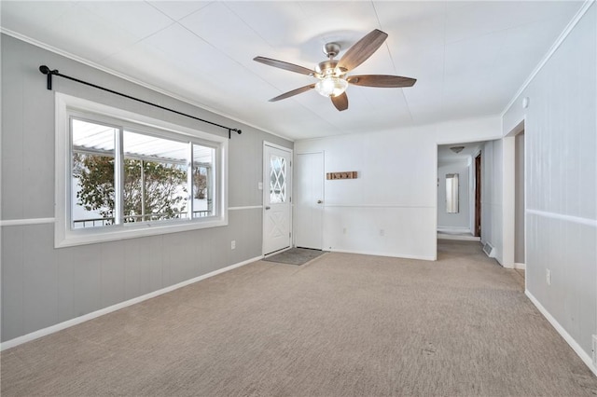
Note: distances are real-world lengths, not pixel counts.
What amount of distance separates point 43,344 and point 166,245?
132 cm

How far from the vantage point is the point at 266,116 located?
4.10 metres

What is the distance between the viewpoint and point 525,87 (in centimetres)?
293

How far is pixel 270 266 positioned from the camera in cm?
426

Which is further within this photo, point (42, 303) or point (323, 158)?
point (323, 158)

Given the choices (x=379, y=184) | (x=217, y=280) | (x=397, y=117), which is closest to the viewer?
(x=217, y=280)

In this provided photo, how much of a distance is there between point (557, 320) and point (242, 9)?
3427mm

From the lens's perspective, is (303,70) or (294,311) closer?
(303,70)

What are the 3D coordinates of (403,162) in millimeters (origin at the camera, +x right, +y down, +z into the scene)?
(1938, -663, 4906)

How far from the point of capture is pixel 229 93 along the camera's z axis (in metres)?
3.21

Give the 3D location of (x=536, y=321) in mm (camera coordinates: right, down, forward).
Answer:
(2118, 1099, 2361)

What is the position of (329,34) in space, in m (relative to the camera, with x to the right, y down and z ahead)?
(0.24, -1.24, 2.01)

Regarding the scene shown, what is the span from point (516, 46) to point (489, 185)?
3886mm

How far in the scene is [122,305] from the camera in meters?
2.70

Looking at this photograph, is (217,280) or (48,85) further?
(217,280)

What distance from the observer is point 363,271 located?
4004 millimetres

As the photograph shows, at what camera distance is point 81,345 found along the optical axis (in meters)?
2.04

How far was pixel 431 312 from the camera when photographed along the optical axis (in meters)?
2.58

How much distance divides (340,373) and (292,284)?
174cm

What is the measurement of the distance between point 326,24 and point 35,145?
97.3 inches

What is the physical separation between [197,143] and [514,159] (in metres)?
4.76

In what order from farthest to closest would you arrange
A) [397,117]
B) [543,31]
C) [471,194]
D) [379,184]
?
[471,194]
[379,184]
[397,117]
[543,31]

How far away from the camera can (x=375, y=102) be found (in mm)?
3510
